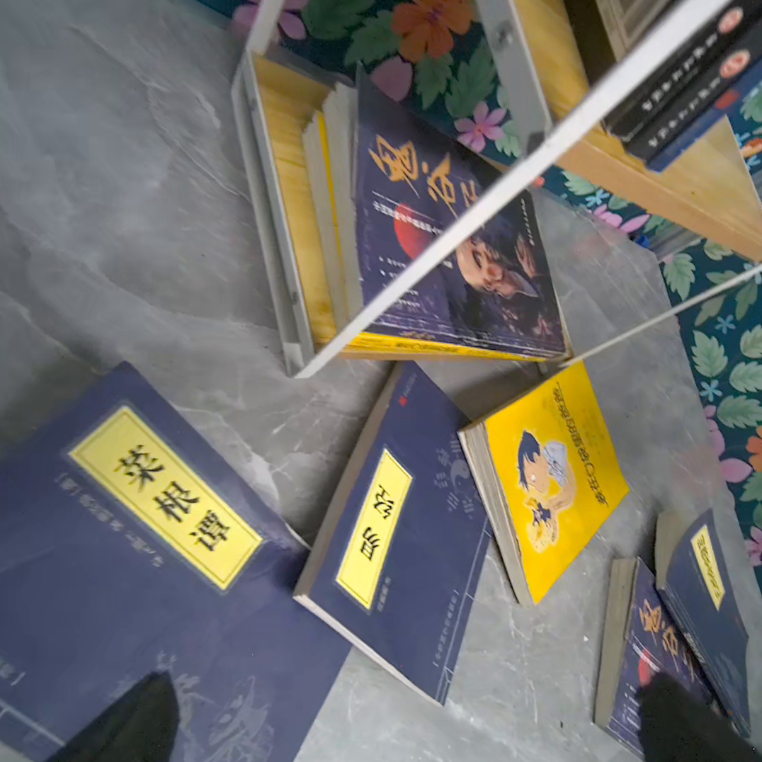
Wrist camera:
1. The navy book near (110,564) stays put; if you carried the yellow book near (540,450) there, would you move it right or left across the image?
Left
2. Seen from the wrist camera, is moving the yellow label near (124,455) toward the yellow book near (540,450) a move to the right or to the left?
Right
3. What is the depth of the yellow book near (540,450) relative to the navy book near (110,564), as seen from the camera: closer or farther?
Farther
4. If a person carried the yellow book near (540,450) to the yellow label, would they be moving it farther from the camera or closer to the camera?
Closer
